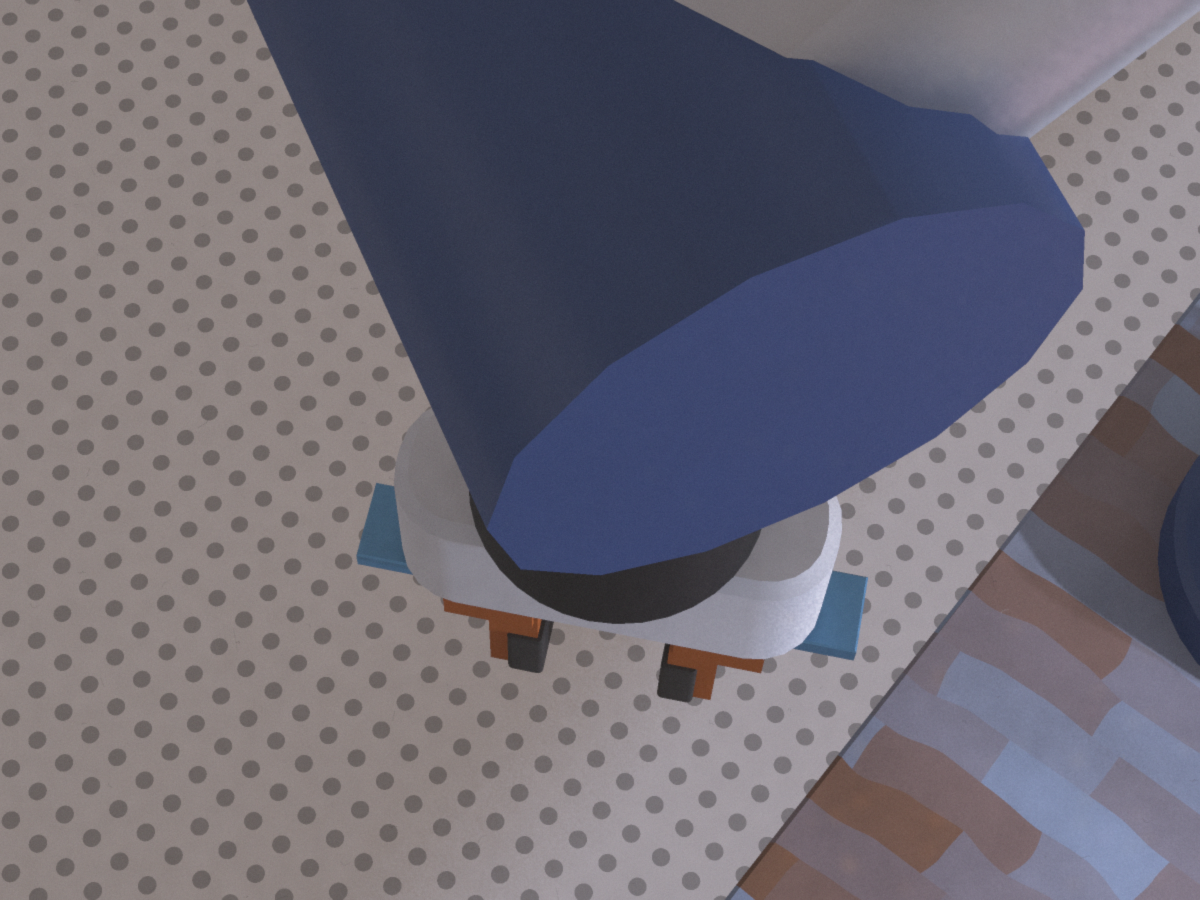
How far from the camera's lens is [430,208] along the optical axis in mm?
328

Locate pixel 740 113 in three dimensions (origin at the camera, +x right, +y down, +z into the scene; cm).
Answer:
(2.0, -4.7, 30.8)

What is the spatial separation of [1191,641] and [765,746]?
946mm

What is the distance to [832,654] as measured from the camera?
1.726ft

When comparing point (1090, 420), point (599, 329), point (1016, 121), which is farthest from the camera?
point (1090, 420)

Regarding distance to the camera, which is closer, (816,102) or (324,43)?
(816,102)

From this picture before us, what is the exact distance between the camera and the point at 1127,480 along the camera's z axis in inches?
36.47

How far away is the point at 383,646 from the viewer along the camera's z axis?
1.84 m

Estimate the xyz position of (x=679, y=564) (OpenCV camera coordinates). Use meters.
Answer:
(0.016, 0.024, 0.451)

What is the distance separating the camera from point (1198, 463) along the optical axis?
89.4cm

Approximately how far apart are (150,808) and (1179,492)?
111.2 centimetres

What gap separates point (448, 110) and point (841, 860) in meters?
0.59

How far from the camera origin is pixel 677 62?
31.1cm

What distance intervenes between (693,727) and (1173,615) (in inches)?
37.44

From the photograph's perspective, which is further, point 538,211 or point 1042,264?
point 1042,264

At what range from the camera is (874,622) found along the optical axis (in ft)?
6.08

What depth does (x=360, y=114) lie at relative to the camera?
33.9 cm

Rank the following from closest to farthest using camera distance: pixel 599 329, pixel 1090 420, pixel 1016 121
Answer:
pixel 599 329
pixel 1016 121
pixel 1090 420

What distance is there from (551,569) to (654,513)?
0.064ft

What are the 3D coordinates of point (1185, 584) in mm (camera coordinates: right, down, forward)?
(233, 54, 874)

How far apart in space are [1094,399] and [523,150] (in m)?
1.69

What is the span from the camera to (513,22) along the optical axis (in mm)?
320
